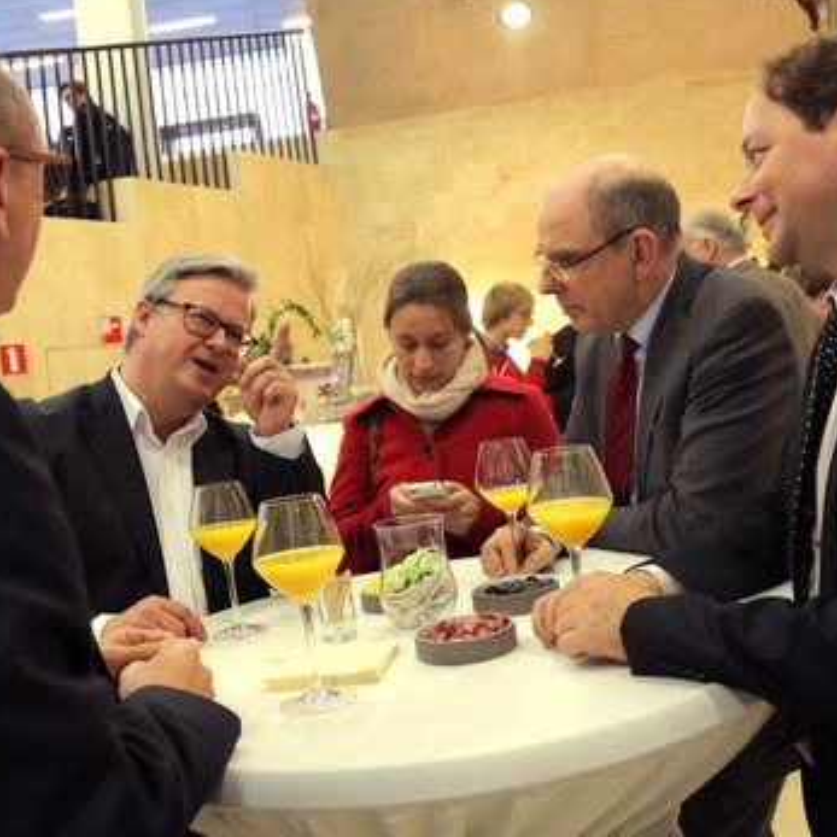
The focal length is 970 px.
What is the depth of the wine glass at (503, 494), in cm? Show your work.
Opposite edges: (528, 448), (516, 567)
Physical size ≈ 23.2 cm
Apparent size = √((528 − 516)² + (567 − 448)²) = 120 px
Distance from the camera = focal length × physical size ÷ apparent size = 970 × 23.2 ÷ 120 = 187.5 cm
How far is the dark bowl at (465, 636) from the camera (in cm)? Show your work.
Opposite edges: (414, 647), (517, 632)
Physical size ≈ 15.5 cm
Apparent size = √((517 − 414)² + (647 − 632)²) = 104 px
Distance from the camera = focal length × physical size ÷ apparent size = 970 × 15.5 ÷ 104 = 144.6 cm
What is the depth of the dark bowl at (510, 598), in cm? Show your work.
Opposite edges: (471, 598), (558, 588)
Physical size ≈ 15.7 cm
Apparent size = √((558 − 471)² + (598 − 588)²) = 88 px
Distance from the camera = focal length × physical size ÷ apparent size = 970 × 15.7 ÷ 88 = 173.1 cm
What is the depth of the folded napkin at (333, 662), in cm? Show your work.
Opposite edges: (270, 671), (394, 659)
Physical size ≈ 18.7 cm
Apparent size = √((394 − 270)² + (671 − 659)²) = 125 px
Distance from the camera = focal length × physical size ÷ apparent size = 970 × 18.7 ÷ 125 = 145.1 cm
